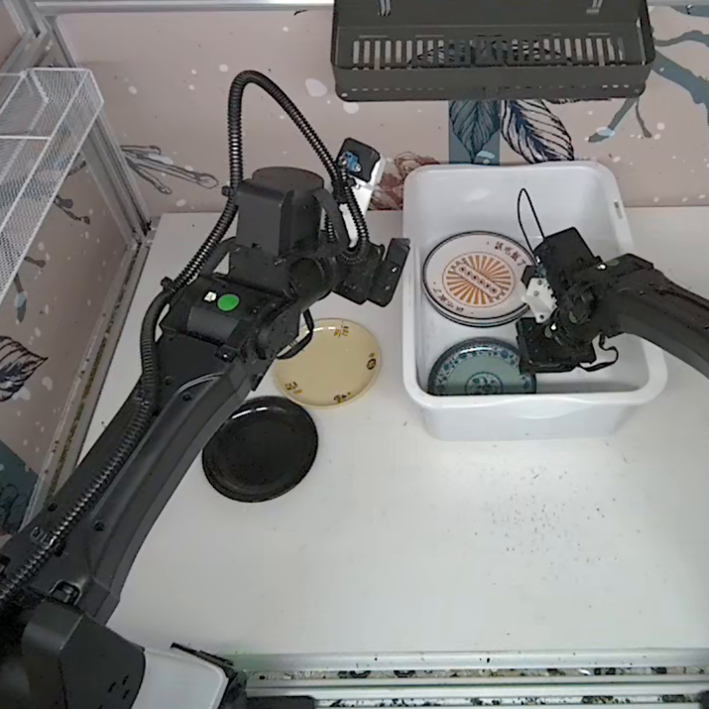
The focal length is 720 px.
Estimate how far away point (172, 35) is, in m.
1.016
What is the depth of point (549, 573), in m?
0.855
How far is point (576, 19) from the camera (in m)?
0.947
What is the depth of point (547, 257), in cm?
87.3
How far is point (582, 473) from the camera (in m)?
0.943
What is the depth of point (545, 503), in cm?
91.4
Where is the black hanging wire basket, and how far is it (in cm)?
(424, 47), 108.1 cm
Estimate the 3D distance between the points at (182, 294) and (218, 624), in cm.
48.8
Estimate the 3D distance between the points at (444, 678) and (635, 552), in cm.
26.7
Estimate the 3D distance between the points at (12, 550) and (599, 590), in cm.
64.3
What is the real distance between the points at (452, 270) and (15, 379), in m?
0.622
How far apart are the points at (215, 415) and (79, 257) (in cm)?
74.9
